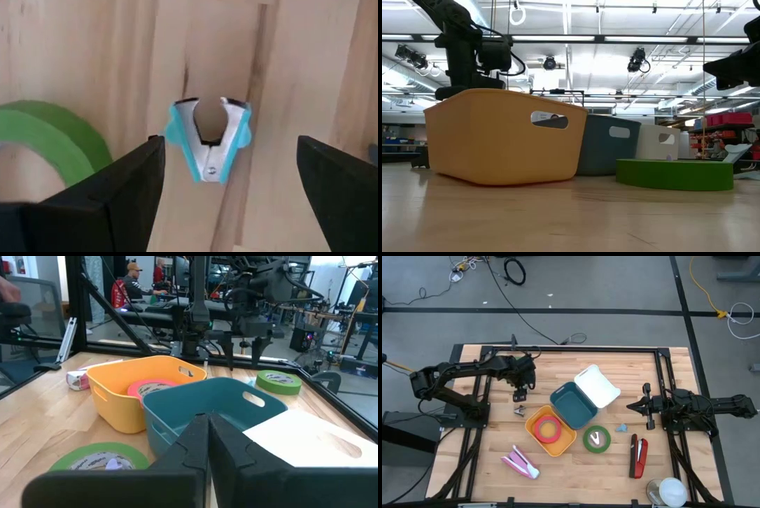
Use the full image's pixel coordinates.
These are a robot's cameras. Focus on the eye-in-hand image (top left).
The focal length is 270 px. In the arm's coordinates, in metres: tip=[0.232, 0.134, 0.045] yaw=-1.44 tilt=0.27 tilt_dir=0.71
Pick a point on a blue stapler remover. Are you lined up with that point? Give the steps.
Blue stapler remover: at (212, 164)
Where the gripper would land: (238, 130)
Error right in the picture ≈ -0.015 m
Error up in the picture ≈ -0.024 m
Picture right, in the arm's axes = (cos(yaw), sin(yaw)) = (cos(-1.44), sin(-1.44)) = (0.130, -0.991)
Picture up, in the arm's axes = (-sin(yaw), cos(yaw)) = (0.991, 0.130)
Move = error right × picture right + error up × picture up = -0.015 × (0.130, -0.991) + (-0.024) × (0.991, 0.130) = (-0.026, 0.012) m
Goal = tip + move = (0.232, 0.134) + (-0.026, 0.012) = (0.206, 0.146) m
Length of the move = √((-0.026)² + 0.012²) = 0.029 m
Lined up (within 0.02 m)? 0.029 ≥ 0.02, so no
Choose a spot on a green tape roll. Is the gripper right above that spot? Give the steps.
Green tape roll: at (13, 151)
Where the gripper would land: (238, 130)
Error right in the picture ≈ -0.158 m
Error up in the picture ≈ -0.025 m
Picture right, in the arm's axes = (cos(yaw), sin(yaw)) = (cos(-1.44), sin(-1.44)) = (0.130, -0.991)
Picture up, in the arm's axes = (-sin(yaw), cos(yaw)) = (0.991, 0.130)
Move = error right × picture right + error up × picture up = -0.158 × (0.130, -0.991) + (-0.025) × (0.991, 0.130) = (-0.045, 0.153) m
Goal = tip + move = (0.232, 0.134) + (-0.045, 0.153) = (0.187, 0.287) m
Length of the move = √((-0.045)² + 0.153²) = 0.159 m
Lined up (within 0.02 m)? 0.159 ≥ 0.02, so no
